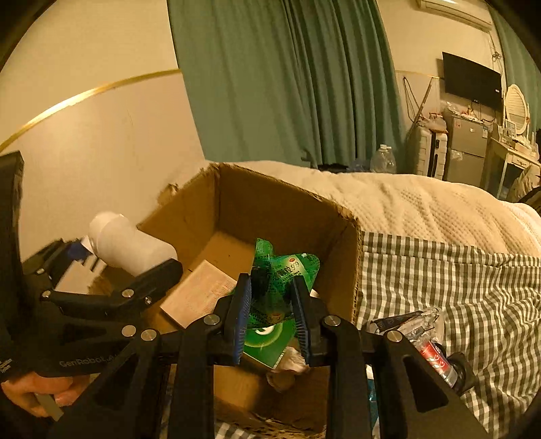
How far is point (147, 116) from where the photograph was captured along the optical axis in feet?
1.99

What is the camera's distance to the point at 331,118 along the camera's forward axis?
201.9 cm

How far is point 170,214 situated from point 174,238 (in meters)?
0.04

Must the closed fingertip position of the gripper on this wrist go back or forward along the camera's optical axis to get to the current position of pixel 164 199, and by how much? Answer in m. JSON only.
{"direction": "forward", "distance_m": 0.101}

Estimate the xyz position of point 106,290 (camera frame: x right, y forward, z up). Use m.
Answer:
(-0.161, 0.150, -0.064)

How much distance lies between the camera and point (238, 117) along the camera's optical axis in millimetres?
1117

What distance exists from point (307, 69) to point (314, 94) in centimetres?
30.3

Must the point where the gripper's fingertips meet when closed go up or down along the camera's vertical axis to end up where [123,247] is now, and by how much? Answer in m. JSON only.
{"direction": "up", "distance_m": 0.022}

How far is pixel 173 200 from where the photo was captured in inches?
9.27

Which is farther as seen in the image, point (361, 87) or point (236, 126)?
point (361, 87)

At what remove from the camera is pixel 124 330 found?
0.06m

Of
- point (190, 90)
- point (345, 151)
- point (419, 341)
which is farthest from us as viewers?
point (345, 151)

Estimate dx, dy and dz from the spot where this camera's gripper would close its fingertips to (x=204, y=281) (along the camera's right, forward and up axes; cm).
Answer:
(-9.4, 14.8, -4.1)

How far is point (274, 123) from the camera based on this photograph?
57.03 inches

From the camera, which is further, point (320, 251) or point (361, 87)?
point (361, 87)

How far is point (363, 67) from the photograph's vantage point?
1.48 m

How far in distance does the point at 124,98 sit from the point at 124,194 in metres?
0.35

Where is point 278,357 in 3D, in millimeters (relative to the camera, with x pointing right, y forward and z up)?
(8, 187, -137)

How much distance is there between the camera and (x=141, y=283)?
96 mm

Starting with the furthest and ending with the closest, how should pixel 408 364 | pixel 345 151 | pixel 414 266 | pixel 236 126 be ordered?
1. pixel 345 151
2. pixel 236 126
3. pixel 414 266
4. pixel 408 364

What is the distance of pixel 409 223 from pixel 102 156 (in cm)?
88.2

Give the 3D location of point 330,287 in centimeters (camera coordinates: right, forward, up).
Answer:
(7.7, 25.3, -7.9)

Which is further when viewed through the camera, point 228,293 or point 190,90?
point 190,90

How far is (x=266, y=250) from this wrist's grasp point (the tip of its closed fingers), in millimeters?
22

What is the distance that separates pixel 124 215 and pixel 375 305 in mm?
783

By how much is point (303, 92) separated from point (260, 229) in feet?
6.81

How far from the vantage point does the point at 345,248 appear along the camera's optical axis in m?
0.27
